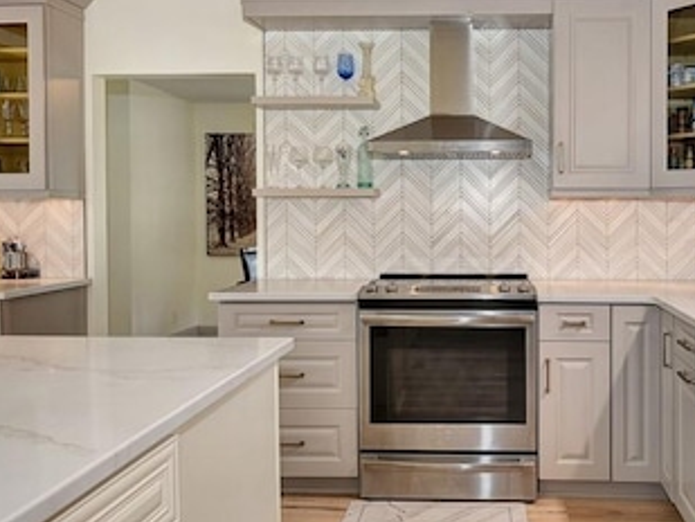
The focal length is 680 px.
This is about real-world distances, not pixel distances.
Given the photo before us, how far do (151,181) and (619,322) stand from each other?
376 centimetres

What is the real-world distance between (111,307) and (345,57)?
2.05 meters

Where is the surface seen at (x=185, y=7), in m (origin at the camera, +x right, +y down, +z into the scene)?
(-0.88, -1.42, 3.99)

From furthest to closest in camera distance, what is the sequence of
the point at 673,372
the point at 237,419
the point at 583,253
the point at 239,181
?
the point at 239,181, the point at 583,253, the point at 673,372, the point at 237,419

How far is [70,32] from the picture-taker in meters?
4.04

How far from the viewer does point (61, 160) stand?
13.3 ft

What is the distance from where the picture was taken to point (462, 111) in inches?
135

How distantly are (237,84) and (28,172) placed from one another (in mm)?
1318

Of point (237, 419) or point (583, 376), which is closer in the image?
point (237, 419)

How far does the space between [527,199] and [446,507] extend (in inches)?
62.3

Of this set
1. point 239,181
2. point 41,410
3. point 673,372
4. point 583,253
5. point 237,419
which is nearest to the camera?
point 41,410

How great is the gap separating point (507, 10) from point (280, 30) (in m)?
1.25

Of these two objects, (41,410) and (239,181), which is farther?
(239,181)

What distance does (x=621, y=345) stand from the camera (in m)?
2.88

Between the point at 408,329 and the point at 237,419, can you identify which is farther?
the point at 408,329

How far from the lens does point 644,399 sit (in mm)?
2854

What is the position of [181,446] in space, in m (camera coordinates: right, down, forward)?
(-0.30, 0.34, 1.38)

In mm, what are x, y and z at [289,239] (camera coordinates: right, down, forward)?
(-293, -124, 3869)

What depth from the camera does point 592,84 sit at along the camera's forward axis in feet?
10.1

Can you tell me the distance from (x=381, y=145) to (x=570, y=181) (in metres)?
0.94

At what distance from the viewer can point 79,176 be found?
4219mm

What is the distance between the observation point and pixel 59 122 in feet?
13.2

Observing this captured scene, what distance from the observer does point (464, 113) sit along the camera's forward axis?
343cm
